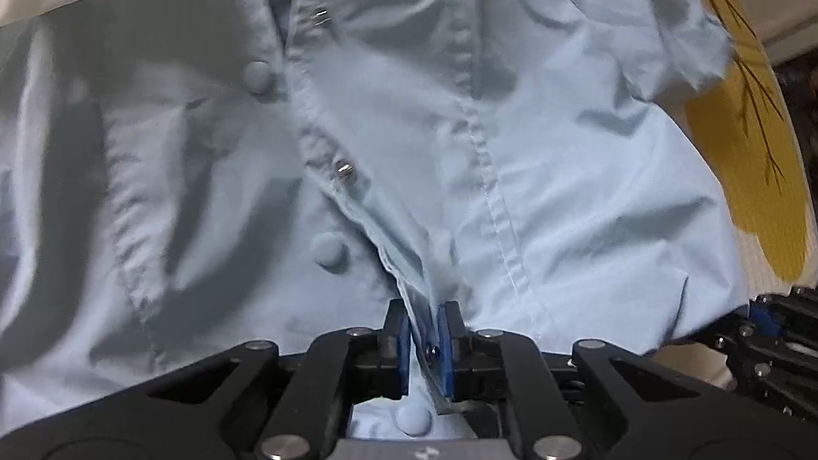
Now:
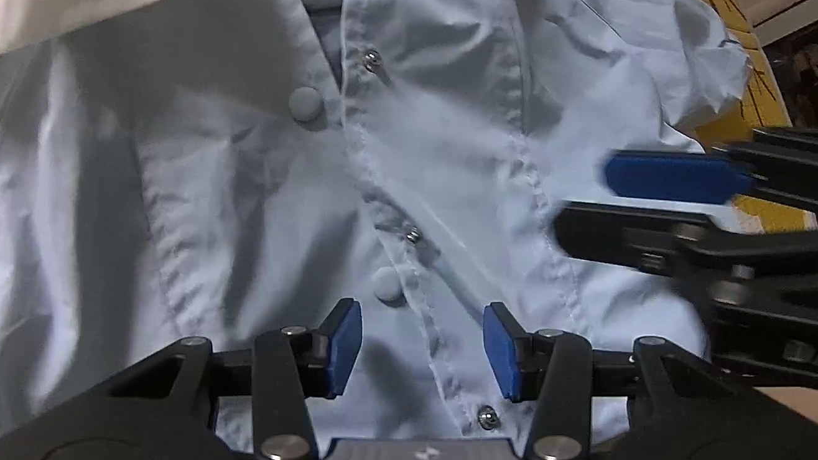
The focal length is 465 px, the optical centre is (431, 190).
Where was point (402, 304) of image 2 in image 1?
[342, 270]
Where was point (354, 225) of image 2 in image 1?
[298, 192]
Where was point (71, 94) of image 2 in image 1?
[46, 65]
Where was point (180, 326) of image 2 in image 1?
[125, 272]
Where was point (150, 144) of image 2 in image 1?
[115, 110]
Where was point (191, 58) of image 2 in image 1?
[154, 35]
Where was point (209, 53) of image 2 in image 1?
[171, 30]
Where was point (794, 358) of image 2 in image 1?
moved
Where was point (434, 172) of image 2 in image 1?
[382, 144]
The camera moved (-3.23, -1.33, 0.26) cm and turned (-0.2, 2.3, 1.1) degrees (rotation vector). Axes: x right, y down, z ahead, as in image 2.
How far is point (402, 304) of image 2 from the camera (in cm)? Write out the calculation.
Match in image 1: (342, 270)
Lens distortion: small
Corrected for the turn = (342, 270) rotated by (0.2, -2.3, -1.1) degrees = (324, 271)
Shift in x = 324 - 402 = -78 px
Pixels from centre = 324 - 431 = -107 px
Depth = (focal length * move right - pixels from centre * move ahead) / shift = (465 * (-3.23) - (-107) * 0.26) / (-78) = (-1501.95 - (-27.82)) / (-78) = -1474.13 / (-78) = 18.9 cm
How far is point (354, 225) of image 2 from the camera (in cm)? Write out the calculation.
Match in image 1: (298, 192)
Lens distortion: small
Corrected for the turn = (298, 192) rotated by (0.2, -2.3, -1.1) degrees = (278, 193)
Shift in x = 278 - 354 = -76 px
Pixels from centre = 278 - 431 = -153 px
Depth = (focal length * move right - pixels from centre * move ahead) / shift = (465 * (-3.23) - (-153) * 0.26) / (-76) = (-1501.95 - (-39.78)) / (-76) = -1462.17 / (-76) = 19.2 cm
